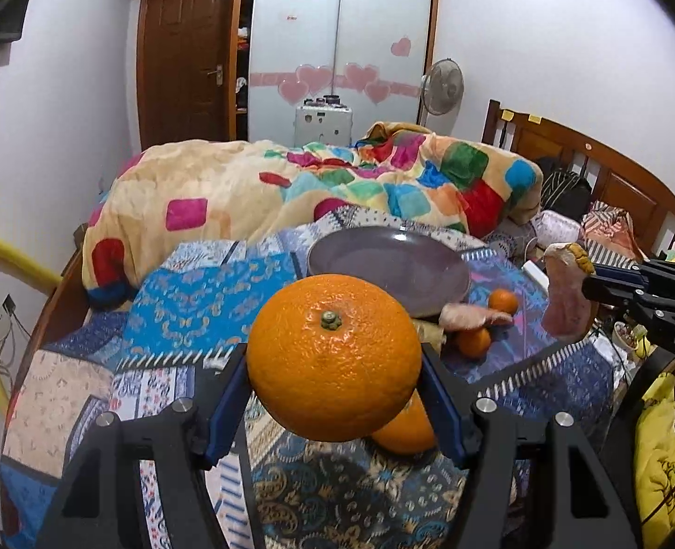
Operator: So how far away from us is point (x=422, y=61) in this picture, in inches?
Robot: 70.4
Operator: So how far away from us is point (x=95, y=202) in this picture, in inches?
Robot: 53.3
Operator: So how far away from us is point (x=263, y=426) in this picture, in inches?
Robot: 7.3
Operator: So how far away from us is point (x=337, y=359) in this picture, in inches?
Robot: 3.2
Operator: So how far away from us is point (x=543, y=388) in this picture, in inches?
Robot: 8.2
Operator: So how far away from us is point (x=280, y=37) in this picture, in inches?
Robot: 57.6
